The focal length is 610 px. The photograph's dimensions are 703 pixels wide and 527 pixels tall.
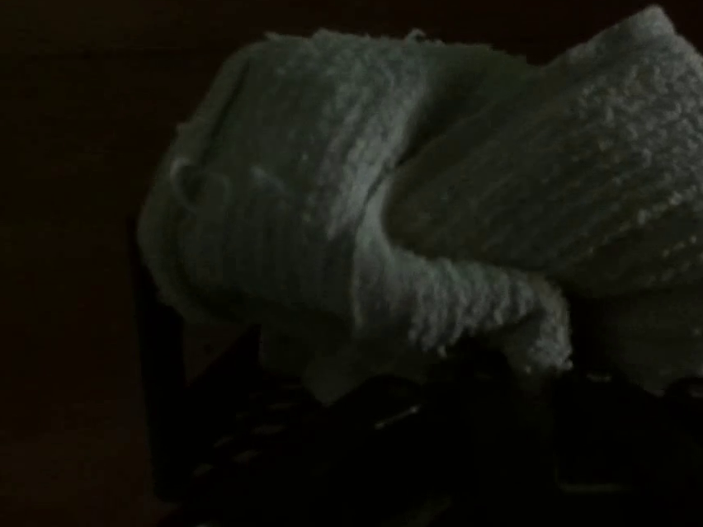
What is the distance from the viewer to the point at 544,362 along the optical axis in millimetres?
133

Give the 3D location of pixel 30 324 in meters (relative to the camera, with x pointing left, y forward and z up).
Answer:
(0.163, 0.323, -0.031)

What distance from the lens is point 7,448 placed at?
0.342m

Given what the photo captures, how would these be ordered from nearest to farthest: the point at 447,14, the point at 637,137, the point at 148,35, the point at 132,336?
the point at 637,137 < the point at 447,14 < the point at 148,35 < the point at 132,336

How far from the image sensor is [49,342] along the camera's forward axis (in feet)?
1.060

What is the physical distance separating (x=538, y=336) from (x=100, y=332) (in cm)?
25.1

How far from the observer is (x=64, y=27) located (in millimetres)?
286

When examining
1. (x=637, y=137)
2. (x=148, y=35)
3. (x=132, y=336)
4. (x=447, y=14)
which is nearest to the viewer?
(x=637, y=137)

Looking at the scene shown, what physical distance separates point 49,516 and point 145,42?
259 mm

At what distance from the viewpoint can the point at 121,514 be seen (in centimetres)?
33.9

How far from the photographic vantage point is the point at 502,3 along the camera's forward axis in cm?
25.2

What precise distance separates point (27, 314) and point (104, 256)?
5.4 centimetres

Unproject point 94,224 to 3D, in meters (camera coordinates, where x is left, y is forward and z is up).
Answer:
(0.124, 0.305, 0.019)

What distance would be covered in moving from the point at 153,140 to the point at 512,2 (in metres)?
0.173

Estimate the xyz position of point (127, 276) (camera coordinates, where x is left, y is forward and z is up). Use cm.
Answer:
(11.0, 30.8, -0.7)

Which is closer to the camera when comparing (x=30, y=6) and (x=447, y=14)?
(x=447, y=14)

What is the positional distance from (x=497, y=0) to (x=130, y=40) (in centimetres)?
16.4

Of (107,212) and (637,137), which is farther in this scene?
(107,212)

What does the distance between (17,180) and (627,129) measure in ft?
0.932

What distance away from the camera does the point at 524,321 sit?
0.133 meters

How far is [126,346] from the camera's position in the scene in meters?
0.317

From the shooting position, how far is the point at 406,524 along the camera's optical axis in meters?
0.119

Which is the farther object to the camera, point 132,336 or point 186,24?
point 132,336
